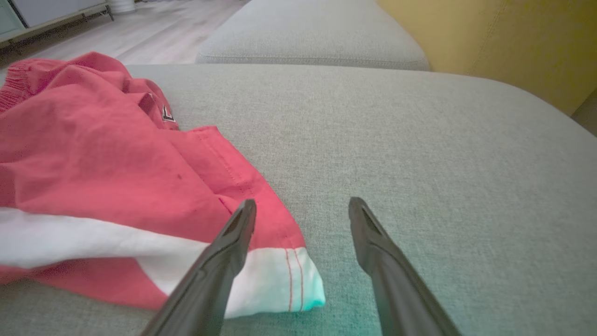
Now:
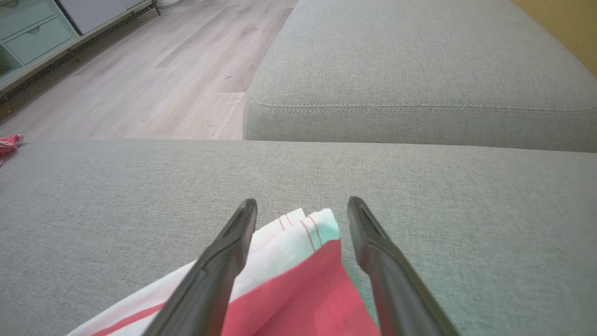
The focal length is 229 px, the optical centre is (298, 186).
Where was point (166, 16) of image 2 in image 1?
[120, 22]
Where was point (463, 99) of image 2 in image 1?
[337, 54]
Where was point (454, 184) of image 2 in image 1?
[306, 65]
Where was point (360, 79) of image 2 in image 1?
[275, 41]
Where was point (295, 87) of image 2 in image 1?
[231, 45]
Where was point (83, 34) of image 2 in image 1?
[29, 27]
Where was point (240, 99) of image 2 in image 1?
hidden
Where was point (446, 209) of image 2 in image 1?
[296, 69]
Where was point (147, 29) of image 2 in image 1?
[99, 31]
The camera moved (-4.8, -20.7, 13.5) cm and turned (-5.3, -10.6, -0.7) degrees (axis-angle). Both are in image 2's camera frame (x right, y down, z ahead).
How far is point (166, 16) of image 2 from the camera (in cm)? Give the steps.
In image 1: (120, 22)
Lens distortion: too large to triangulate
Depth by eye ≈ 222.4 cm
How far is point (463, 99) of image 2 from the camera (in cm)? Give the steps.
In image 1: (337, 54)
Lens distortion: small
Corrected for the turn = (337, 54) rotated by (5.3, 10.6, 0.7) degrees = (389, 17)
Shift in y = 17 - 99 = -82 px
Pixels from centre = 17 - 186 = -169 px
Depth = (focal length × move down - pixels from centre × move ahead) / shift = (229 × (-20.7) - (-169) × 13.5) / (-82) = (-4740.3 - (-2281.5)) / (-82) = -2458.8 / (-82) = 30.0 cm
